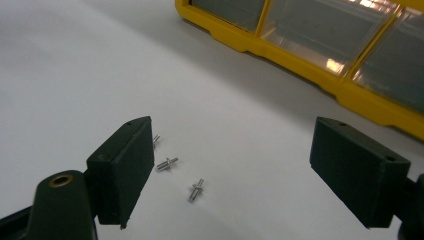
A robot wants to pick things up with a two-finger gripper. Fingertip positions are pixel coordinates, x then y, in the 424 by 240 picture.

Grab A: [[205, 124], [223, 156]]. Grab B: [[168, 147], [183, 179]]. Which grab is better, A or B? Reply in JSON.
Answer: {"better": "B", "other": "misses"}

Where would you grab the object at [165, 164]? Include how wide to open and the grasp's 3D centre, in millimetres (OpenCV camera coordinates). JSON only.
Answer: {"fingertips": [[162, 151], [173, 180]], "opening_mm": 27, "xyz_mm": [-34, 36, 171]}

